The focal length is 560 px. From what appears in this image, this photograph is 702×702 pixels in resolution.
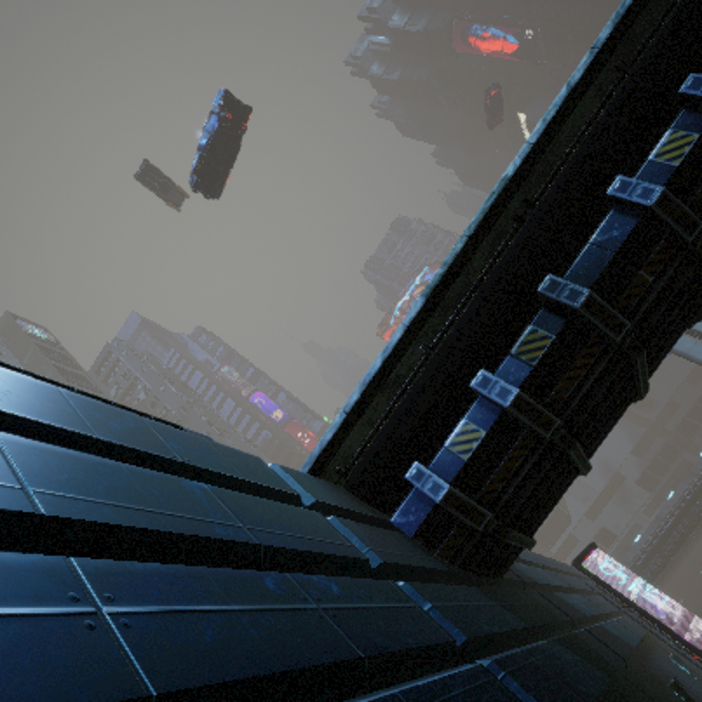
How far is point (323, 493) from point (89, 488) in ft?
11.5

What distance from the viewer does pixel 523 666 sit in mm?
4535

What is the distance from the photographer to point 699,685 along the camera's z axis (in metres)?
14.0

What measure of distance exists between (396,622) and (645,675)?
359 inches

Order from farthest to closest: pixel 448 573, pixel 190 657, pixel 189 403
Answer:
pixel 189 403
pixel 448 573
pixel 190 657

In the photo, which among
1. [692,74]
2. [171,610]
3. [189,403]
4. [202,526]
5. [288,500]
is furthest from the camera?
[189,403]

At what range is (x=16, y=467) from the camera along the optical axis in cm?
240

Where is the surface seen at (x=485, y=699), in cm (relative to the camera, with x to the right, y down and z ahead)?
(85, 221, 330)

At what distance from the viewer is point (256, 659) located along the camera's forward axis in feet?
7.07

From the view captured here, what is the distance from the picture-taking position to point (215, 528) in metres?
3.16

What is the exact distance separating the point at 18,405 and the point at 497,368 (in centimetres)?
516

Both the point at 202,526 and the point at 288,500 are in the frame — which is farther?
the point at 288,500

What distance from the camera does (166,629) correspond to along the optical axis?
197 cm

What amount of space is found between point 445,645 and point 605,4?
85.7 meters

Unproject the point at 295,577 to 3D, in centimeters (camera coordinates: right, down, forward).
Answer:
(-34, 139, 322)

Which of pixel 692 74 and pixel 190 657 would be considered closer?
pixel 190 657

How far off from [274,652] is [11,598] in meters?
1.13

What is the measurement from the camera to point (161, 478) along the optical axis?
337 centimetres

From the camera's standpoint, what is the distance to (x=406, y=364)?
23.8 ft

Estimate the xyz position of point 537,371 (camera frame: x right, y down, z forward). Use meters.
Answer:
(2.18, 0.29, 6.67)

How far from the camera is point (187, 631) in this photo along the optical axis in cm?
204

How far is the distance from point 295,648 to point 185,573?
0.62 m

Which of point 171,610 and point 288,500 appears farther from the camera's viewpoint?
point 288,500
